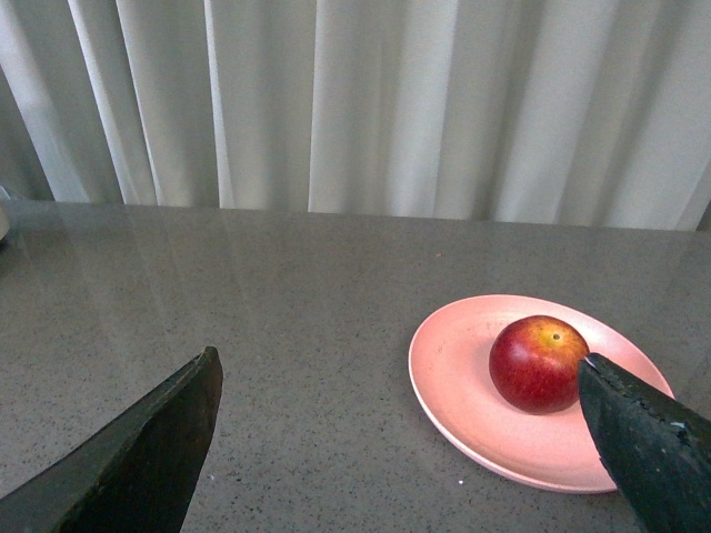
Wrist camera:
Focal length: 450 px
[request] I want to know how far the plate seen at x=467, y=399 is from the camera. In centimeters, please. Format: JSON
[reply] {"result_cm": 39.5}
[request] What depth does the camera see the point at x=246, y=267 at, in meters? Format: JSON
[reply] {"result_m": 0.602}
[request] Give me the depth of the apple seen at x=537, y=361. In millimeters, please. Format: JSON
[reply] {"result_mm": 350}
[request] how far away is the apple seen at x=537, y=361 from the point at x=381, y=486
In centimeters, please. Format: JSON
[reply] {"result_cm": 15.4}
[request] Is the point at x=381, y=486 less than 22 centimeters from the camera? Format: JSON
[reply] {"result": false}
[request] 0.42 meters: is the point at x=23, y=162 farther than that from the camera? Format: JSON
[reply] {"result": true}
